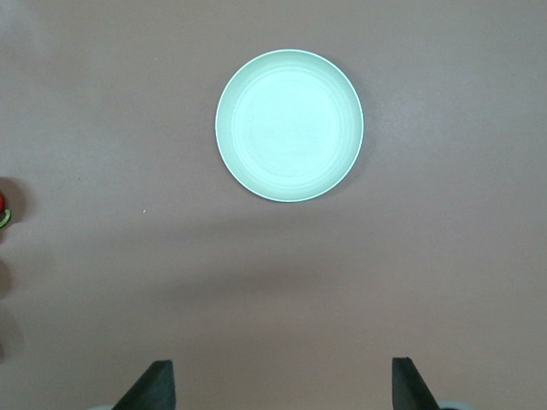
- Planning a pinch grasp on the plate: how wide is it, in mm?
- 226 millimeters
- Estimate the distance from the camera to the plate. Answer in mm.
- 578 millimeters
